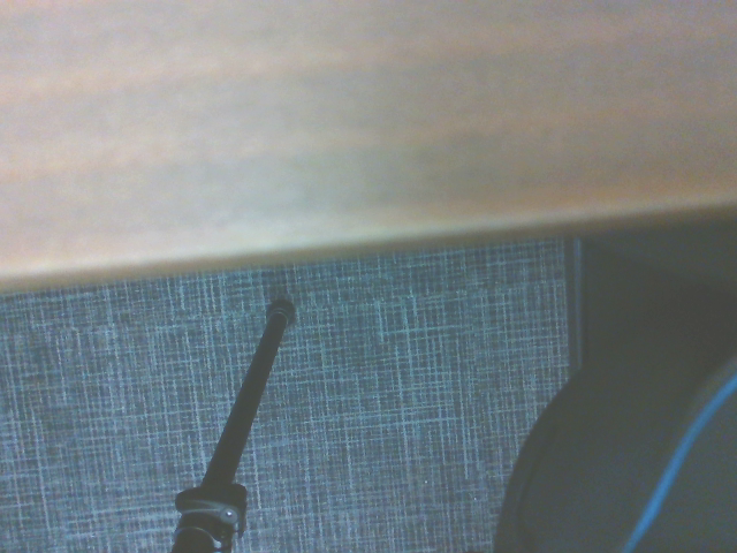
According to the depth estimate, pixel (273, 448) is 83.6 cm from the camera.
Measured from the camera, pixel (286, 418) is 83.0 cm away.
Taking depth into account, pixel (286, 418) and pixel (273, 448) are 4.0 cm apart.
